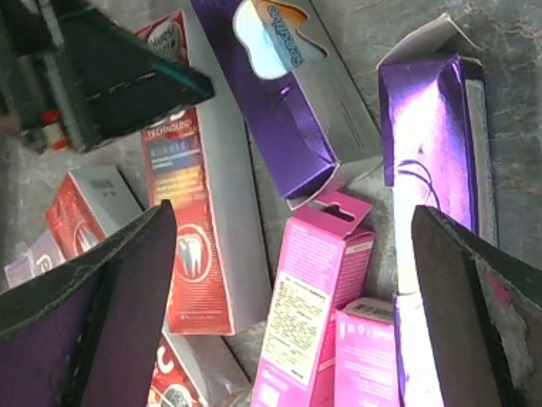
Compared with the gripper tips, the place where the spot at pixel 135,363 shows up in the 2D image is lower.
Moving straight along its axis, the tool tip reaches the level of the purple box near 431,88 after 8.8 cm.
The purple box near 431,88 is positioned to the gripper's right.
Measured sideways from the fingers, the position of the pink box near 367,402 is 3.6 cm to the right.
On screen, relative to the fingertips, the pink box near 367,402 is lower.
